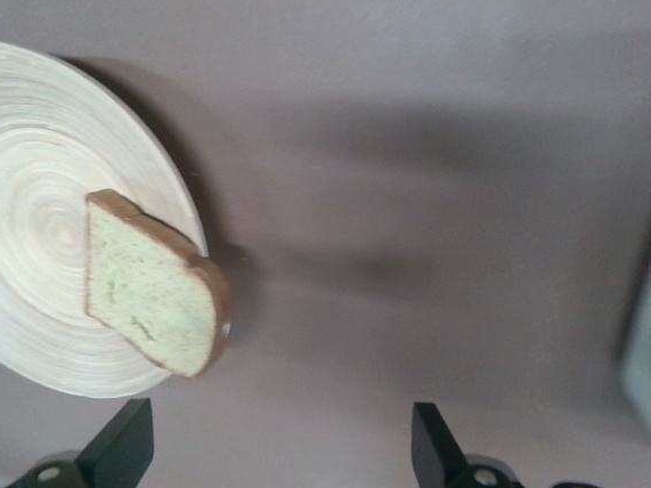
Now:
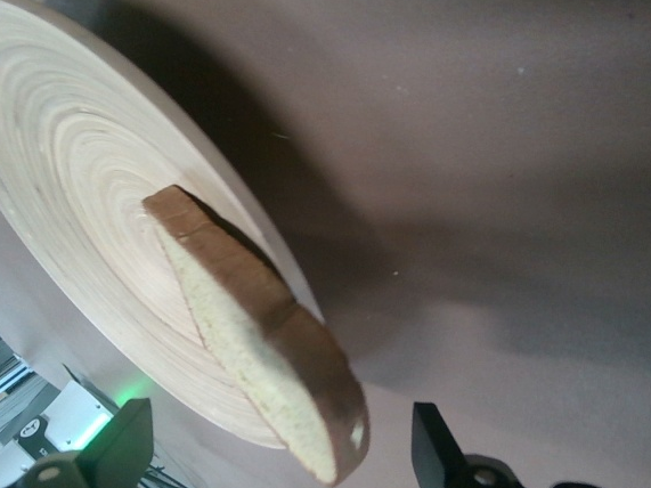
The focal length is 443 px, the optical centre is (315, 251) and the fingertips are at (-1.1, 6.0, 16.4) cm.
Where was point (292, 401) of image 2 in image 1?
[190, 314]
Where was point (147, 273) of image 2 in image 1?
[32, 258]
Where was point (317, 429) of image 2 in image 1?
[207, 323]
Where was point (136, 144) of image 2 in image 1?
[88, 158]
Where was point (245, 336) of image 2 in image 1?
[166, 275]
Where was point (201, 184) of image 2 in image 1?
[142, 189]
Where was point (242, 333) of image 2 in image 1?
[163, 274]
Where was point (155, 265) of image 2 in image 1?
[47, 251]
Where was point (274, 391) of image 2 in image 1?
[170, 316]
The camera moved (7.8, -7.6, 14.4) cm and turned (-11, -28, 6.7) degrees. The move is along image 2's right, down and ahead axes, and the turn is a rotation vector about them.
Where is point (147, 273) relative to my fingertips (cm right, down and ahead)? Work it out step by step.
In image 1: (32, 258)
Lens distortion: small
Corrected for the turn = (32, 258) rotated by (11, 28, -6.7) degrees = (276, 193)
Shift in x = 276 - 147 = 129 px
Pixels from centre = 276 - 315 = -39 px
Depth = (focal length * move right - pixels from centre * move ahead) / shift = (443 * 7.8 - (-39) * 14.4) / 129 = (3455.4 - (-561.6)) / 129 = 4017 / 129 = 31.1 cm
Right of the camera = (x - centre x) * depth / focal length = (147 - 315) * 31.1 / 443 = -11.8 cm
Down from the camera = (y - centre y) * depth / focal length = (273 - 251) * 31.1 / 443 = 1.5 cm
Offset = (right, down, depth) - fingertips = (-11.8, 1.5, 31.1) - (-1.1, 6.0, 16.4) = (-10.7, -4.5, 14.7) cm
Is that point where the fingertips would close? no
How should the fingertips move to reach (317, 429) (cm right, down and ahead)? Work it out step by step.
In image 1: (207, 323)
Lens distortion: small
Corrected for the turn = (207, 323) rotated by (11, 28, -6.7) degrees = (432, 235)
Shift in y = 235 - 429 = -194 px
Pixels from centre = 235 - 251 = -16 px
Depth = (focal length * move down - pixels from centre * move ahead) / shift = (443 * (-7.6) - (-16) * 14.4) / (-194) = (-3366.8 - (-230.4)) / (-194) = -3136.4 / (-194) = 16.2 cm
Right of the camera = (x - centre x) * depth / focal length = (317 - 315) * 16.2 / 443 = 0.1 cm
Down from the camera = (y - centre y) * depth / focal length = (429 - 251) * 16.2 / 443 = 6.5 cm
Offset = (right, down, depth) - fingertips = (0.1, 6.5, 16.2) - (-1.1, 6.0, 16.4) = (1.2, 0.5, -0.2) cm
Is that point where the fingertips would close? yes
